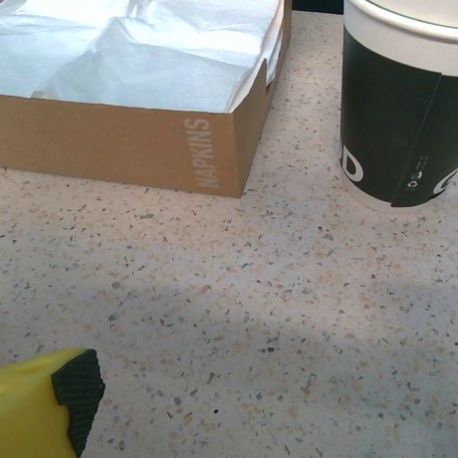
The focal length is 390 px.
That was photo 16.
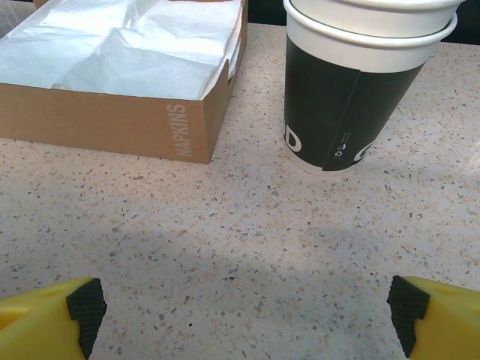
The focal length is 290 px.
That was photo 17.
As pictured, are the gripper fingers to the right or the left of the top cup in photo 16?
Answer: Left
